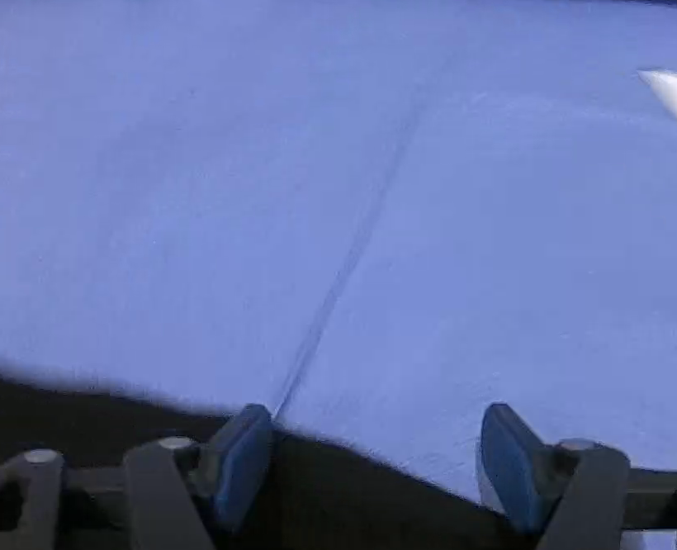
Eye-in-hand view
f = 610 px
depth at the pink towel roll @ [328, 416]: Pink towel roll not visible
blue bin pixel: Blue bin not found
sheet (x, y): [470, 172]
